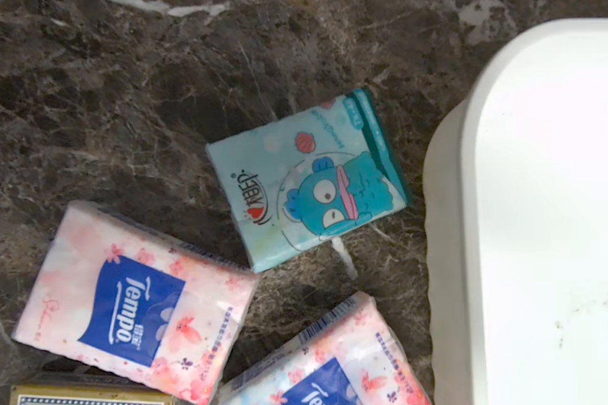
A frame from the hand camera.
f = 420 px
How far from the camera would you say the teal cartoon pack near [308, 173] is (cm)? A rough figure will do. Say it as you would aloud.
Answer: Seventeen centimetres.
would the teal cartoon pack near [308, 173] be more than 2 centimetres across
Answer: Yes.
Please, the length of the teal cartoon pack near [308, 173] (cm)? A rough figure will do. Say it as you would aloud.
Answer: Seven centimetres.
